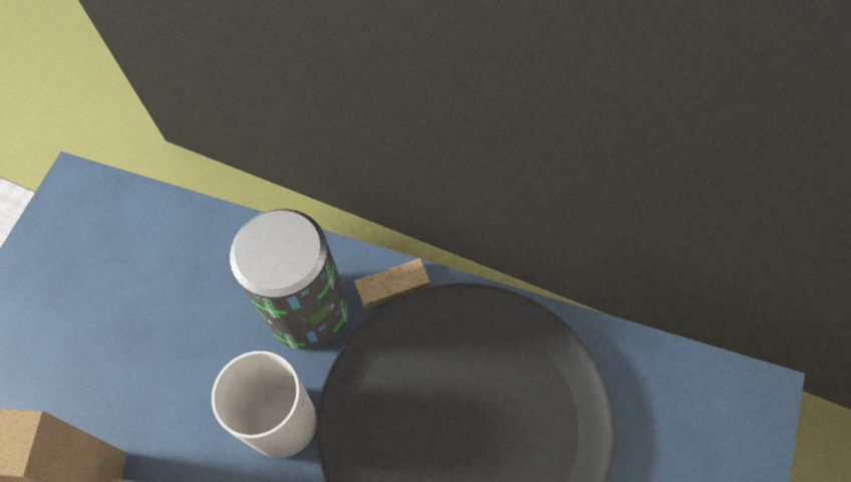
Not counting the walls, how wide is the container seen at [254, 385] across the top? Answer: approximately 2.2 inches
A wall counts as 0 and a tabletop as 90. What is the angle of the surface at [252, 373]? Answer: approximately 2°
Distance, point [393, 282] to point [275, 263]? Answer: approximately 5.2 inches
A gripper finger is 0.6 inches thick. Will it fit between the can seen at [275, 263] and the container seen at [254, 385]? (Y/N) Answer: Y
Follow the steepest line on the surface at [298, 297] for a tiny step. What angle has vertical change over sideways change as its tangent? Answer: approximately 90°
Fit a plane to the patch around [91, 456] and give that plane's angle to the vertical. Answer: approximately 0°
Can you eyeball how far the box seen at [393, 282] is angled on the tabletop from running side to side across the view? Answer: approximately 20°
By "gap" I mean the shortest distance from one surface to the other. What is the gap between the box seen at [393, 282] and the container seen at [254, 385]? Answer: approximately 3.2 inches
